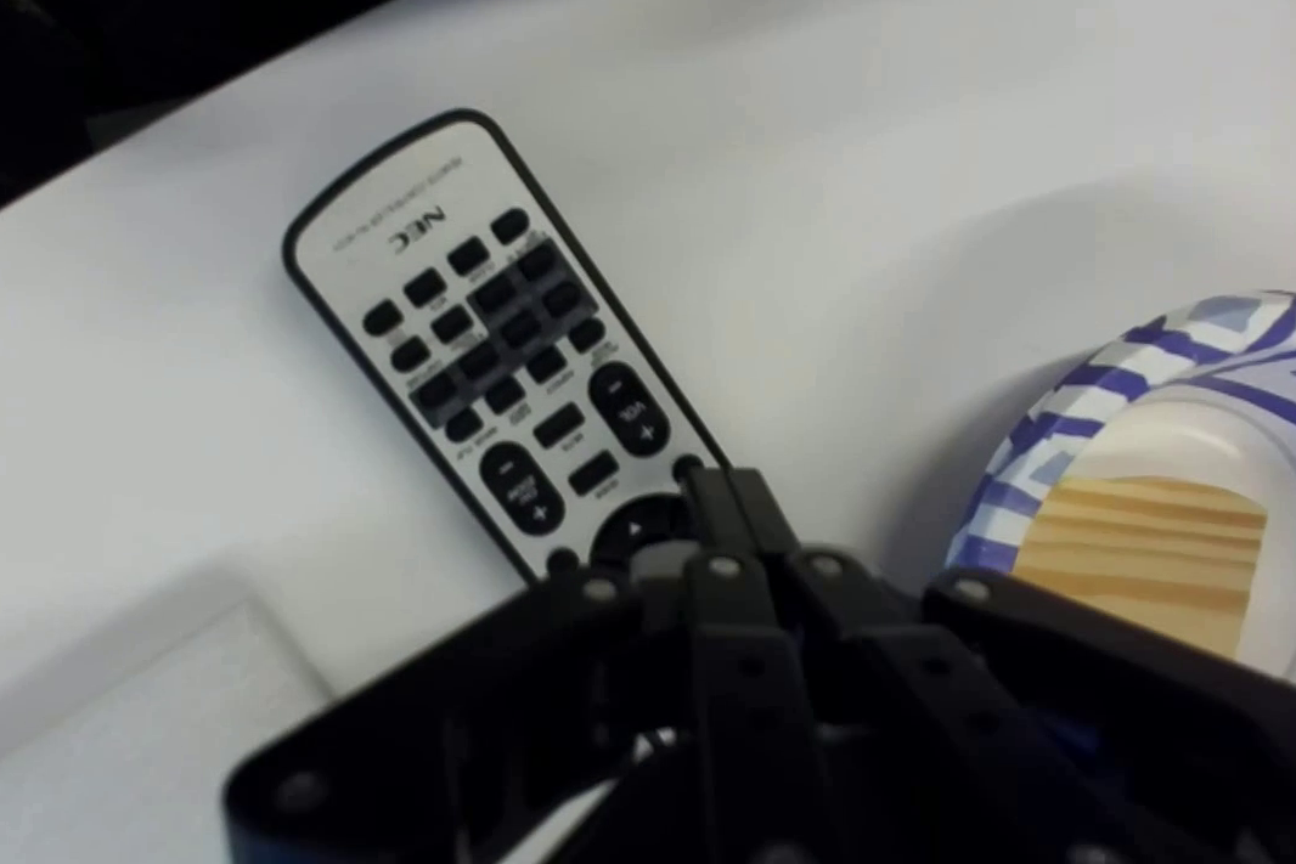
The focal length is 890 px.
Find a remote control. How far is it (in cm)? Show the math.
Position in the image: (439, 266)
Opposite edges: (409, 427), (609, 289)
Span in the image = √((609 - 409)² + (427 - 289)²) = 243 px
Physical span ≈ 5.0 cm
Depth = focal length · physical span / span in the image = 890 · 5.0 / 243 = 18.3 cm
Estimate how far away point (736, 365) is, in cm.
20.9
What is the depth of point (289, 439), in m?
0.20
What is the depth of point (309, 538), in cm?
19.8
